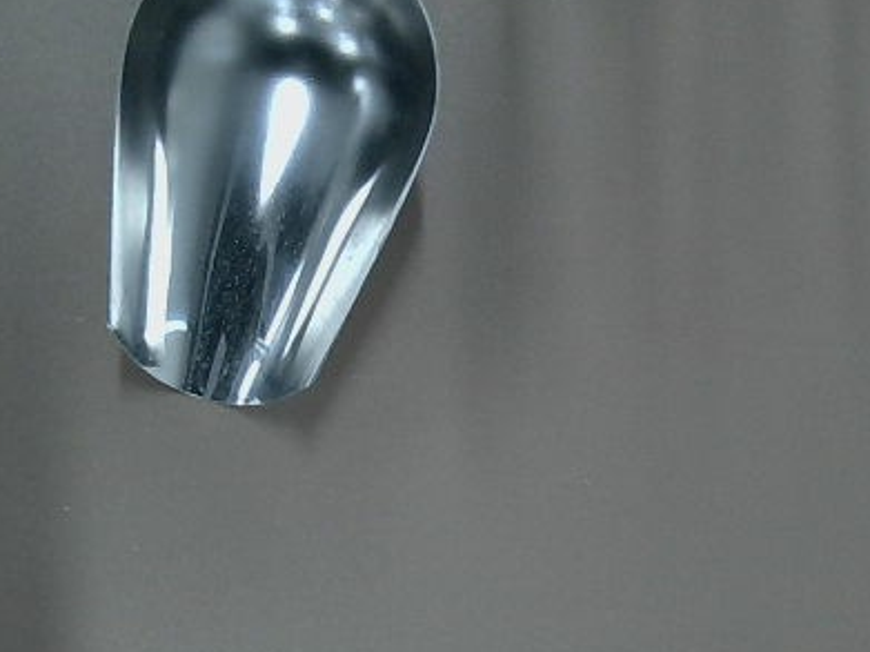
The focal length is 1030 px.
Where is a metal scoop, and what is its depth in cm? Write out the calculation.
Pixel: (279, 94)
Edge pixels: (117, 165), (407, 184)
Apparent size = √((407 − 117)² + (184 − 165)²) = 291 px
True size ≈ 8.8 cm
Distance = focal length × true size / apparent size = 1030 × 8.8 / 291 = 31.1 cm
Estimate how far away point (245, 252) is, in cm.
32.0
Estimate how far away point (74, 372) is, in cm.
33.9
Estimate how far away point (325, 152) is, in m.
0.316
